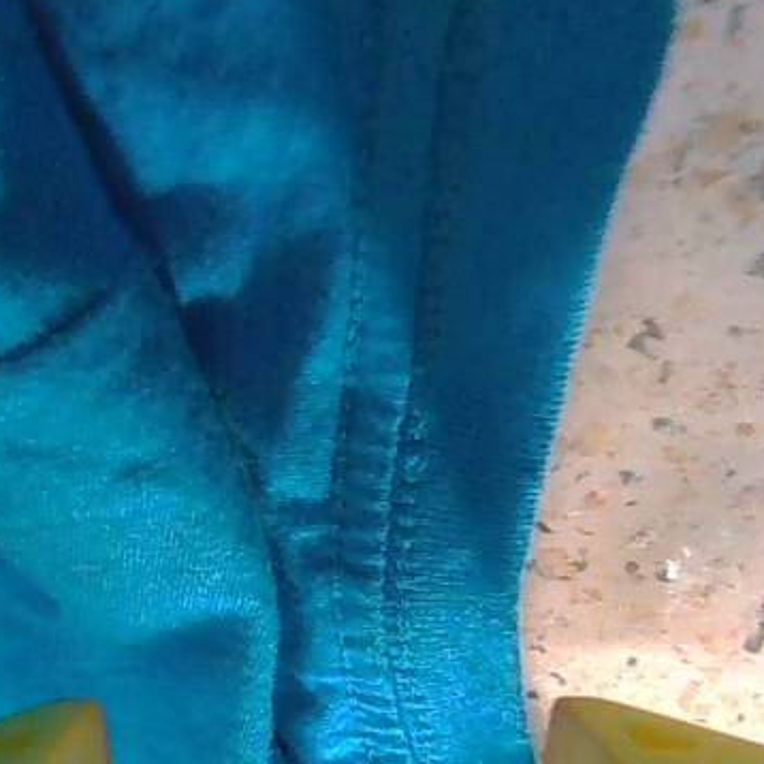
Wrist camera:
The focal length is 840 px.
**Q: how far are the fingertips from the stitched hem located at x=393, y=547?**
2 cm.

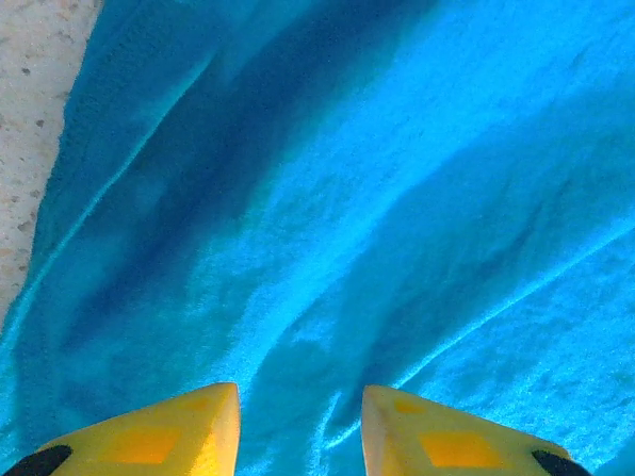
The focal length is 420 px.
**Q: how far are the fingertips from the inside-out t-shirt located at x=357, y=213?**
7 cm.

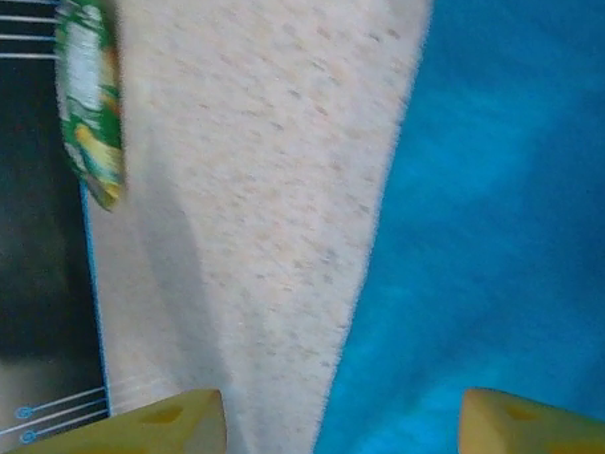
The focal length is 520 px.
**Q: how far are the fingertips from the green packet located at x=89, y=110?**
38 cm.

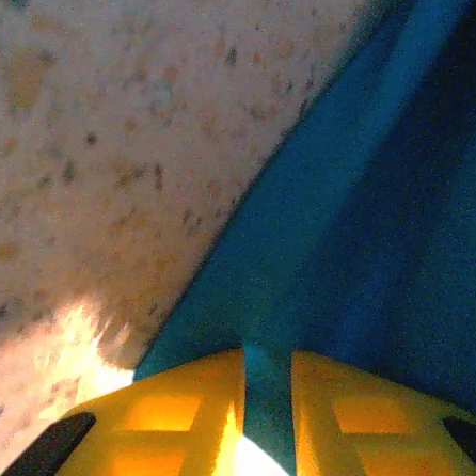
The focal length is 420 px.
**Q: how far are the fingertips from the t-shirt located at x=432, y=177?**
5 cm.

